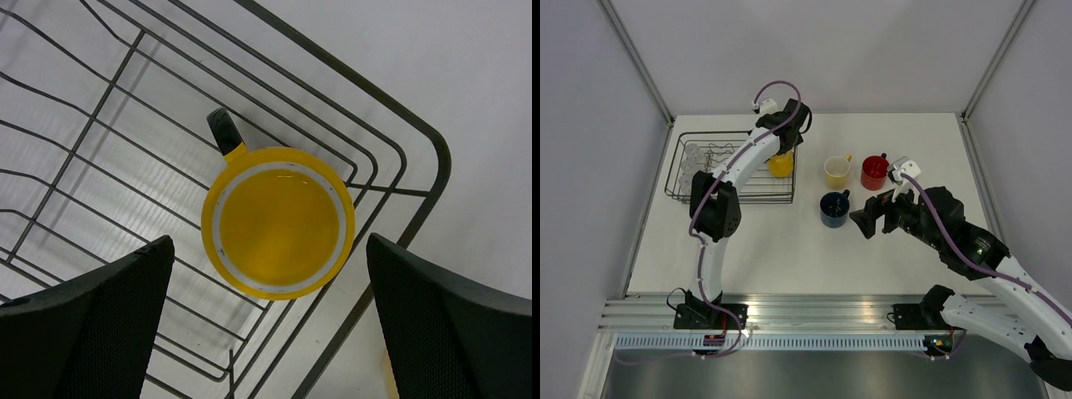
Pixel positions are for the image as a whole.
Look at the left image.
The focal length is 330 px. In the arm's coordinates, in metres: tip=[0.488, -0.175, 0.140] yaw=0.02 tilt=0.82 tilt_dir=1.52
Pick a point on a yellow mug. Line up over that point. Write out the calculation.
Yellow mug: at (278, 220)
Where the gripper would land: (264, 234)
Offset right in the picture ≈ 0.007 m
Offset up in the picture ≈ 0.007 m
Picture right, in the arm's axes = (cos(yaw), sin(yaw)) = (cos(0.02), sin(0.02)) = (1.000, 0.020)
Picture up, in the arm's axes = (-sin(yaw), cos(yaw)) = (-0.020, 1.000)
Move = offset right × picture right + offset up × picture up = 0.007 × (1.000, 0.020) + 0.007 × (-0.020, 1.000) = (0.007, 0.007) m
New position = tip + move = (0.488, -0.175) + (0.007, 0.007) = (0.495, -0.168) m
Length of the move = √(0.007² + 0.007²) = 0.010 m
Already lined up (within 0.02 m)? 0.010 < 0.02, so yes
